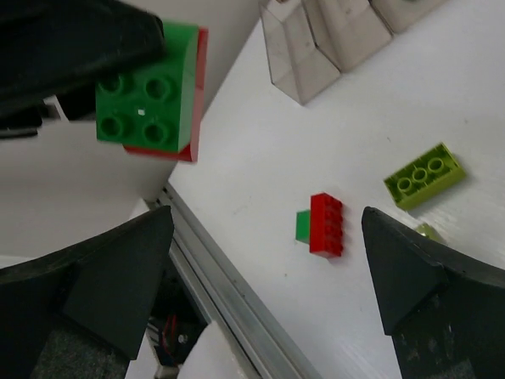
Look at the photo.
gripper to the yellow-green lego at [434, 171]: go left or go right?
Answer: Right.
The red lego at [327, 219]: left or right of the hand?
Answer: Right.
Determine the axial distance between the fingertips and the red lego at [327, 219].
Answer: 104 mm.
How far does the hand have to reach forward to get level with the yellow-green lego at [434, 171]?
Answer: 108 mm.
